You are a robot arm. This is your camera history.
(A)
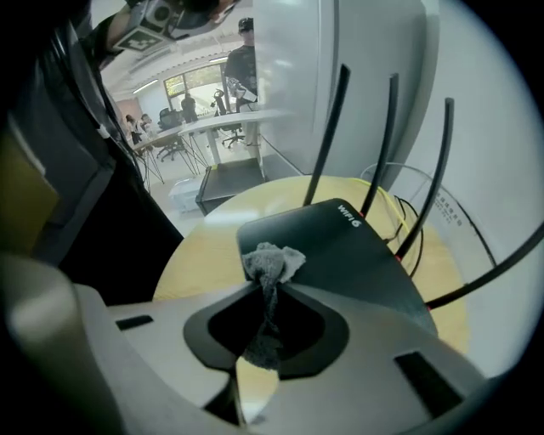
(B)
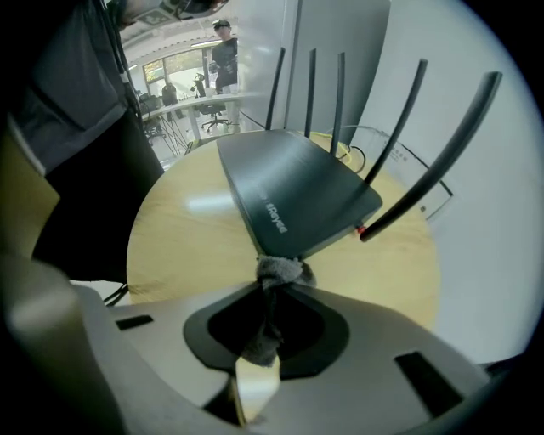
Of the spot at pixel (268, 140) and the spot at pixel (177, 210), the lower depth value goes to the spot at pixel (177, 210).
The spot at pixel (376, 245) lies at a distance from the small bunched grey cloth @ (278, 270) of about 15.3 cm.
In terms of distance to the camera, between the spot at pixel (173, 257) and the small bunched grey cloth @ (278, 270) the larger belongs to the spot at pixel (173, 257).
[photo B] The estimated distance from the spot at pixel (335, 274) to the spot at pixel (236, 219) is 13.7 cm.
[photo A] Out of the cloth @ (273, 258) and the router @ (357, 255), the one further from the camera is the router.
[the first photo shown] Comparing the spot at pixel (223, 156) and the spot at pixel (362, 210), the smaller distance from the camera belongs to the spot at pixel (362, 210).
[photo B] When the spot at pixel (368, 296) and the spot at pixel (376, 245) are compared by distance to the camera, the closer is the spot at pixel (368, 296).
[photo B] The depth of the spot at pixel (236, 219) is 16.4 cm.
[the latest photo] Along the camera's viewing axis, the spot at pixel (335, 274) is 12.8 cm out.
